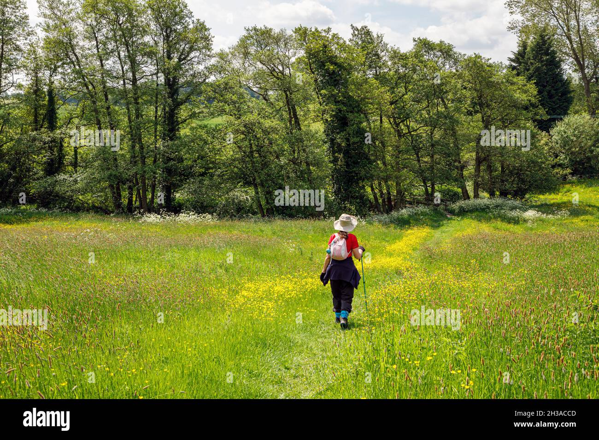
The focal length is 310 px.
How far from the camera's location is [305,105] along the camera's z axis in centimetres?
2938

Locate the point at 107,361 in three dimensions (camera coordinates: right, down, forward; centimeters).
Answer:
(-272, 201, 439)

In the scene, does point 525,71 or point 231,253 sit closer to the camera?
point 231,253

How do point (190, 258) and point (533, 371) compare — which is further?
point (190, 258)

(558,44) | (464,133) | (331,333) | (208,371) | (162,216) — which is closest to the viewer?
(208,371)

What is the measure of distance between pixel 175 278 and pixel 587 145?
44.2 m

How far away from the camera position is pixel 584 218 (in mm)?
20891

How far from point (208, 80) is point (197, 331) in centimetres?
3075

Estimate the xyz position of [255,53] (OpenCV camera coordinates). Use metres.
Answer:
(-4.18, -15.87, 29.48)

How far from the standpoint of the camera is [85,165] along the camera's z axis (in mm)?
31594

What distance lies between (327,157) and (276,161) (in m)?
4.71

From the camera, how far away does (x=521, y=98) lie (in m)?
28.2

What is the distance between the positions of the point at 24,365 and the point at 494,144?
34214 millimetres

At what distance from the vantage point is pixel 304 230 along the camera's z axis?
19.2 m

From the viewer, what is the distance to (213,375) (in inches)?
173

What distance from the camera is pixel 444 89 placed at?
101 feet

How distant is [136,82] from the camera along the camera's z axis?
27.5 metres

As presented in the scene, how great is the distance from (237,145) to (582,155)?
38052 mm

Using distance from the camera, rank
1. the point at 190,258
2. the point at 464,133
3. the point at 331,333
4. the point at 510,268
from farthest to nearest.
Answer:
1. the point at 464,133
2. the point at 190,258
3. the point at 510,268
4. the point at 331,333

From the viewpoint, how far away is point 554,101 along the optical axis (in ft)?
139

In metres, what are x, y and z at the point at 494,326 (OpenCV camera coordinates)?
(3.19, 1.74, 5.07)

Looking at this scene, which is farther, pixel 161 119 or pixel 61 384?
pixel 161 119

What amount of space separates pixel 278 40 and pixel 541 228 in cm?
2673
